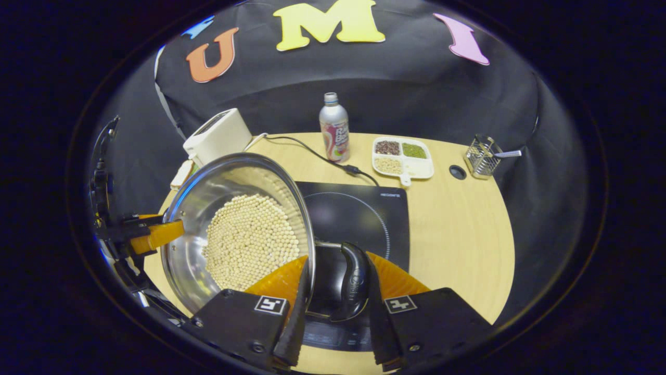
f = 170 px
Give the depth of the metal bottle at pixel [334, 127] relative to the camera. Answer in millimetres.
About 339 millimetres from the camera.
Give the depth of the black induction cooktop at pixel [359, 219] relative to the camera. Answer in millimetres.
About 274 millimetres from the camera.
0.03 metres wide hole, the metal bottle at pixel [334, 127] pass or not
nope
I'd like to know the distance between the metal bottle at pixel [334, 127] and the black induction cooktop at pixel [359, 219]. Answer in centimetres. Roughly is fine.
They're about 22 centimetres apart.
